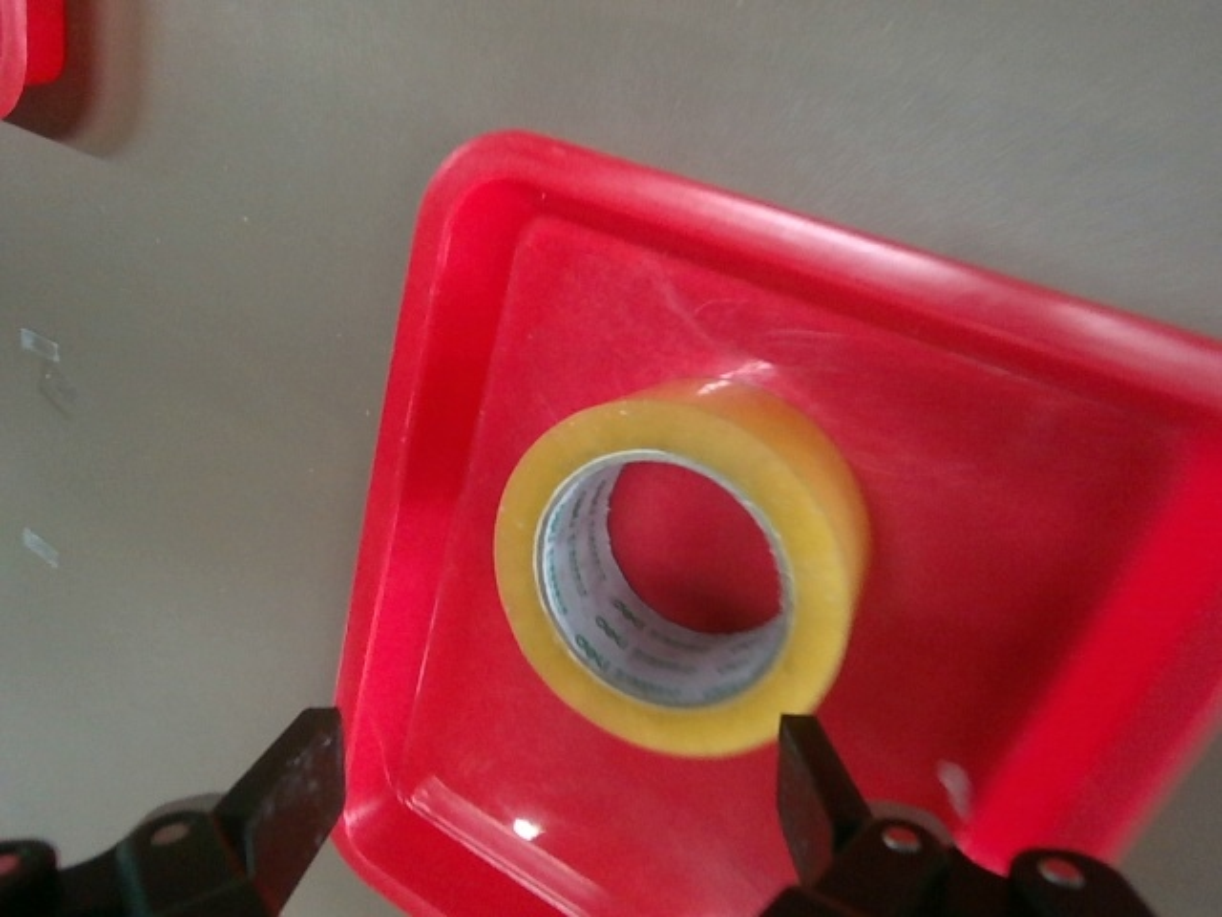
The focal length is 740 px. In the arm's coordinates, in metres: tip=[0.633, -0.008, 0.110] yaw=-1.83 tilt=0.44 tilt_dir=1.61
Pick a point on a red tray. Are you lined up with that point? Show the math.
Red tray: at (1028, 434)
Spot straight below the gripper: (710, 560)
Gap right in the picture ≈ 0.095 m
Gap up in the picture ≈ 0.053 m
Picture right, in the arm's axes = (cos(yaw), sin(yaw)) = (cos(-1.83), sin(-1.83)) = (-0.256, -0.967)
Picture up, in the arm's axes = (-sin(yaw), cos(yaw)) = (0.967, -0.256)
Move = gap right × picture right + gap up × picture up = 0.095 × (-0.256, -0.967) + 0.053 × (0.967, -0.256) = (0.027, -0.105) m
New position = tip + move = (0.633, -0.008) + (0.027, -0.105) = (0.660, -0.113) m
Distance to move = √(0.027² + (-0.105)²) = 0.108 m
Lined up (within 0.02 m)? 0.108 ≥ 0.02, so no
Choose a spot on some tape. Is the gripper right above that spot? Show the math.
Tape: at (676, 688)
Spot straight below the gripper: (710, 560)
Gap right in the picture ≈ 0.000 m
Gap up in the picture ≈ -0.031 m
Picture right, in the arm's axes = (cos(yaw), sin(yaw)) = (cos(-1.83), sin(-1.83)) = (-0.256, -0.967)
Picture up, in the arm's axes = (-sin(yaw), cos(yaw)) = (0.967, -0.256)
Move = gap right × picture right + gap up × picture up = 0.000 × (-0.256, -0.967) + (-0.031) × (0.967, -0.256) = (-0.030, 0.008) m
New position = tip + move = (0.633, -0.008) + (-0.030, 0.008) = (0.603, 0.000) m
Distance to move = √((-0.030)² + 0.008²) = 0.031 m
Lined up (within 0.02 m)? 0.031 ≥ 0.02, so no
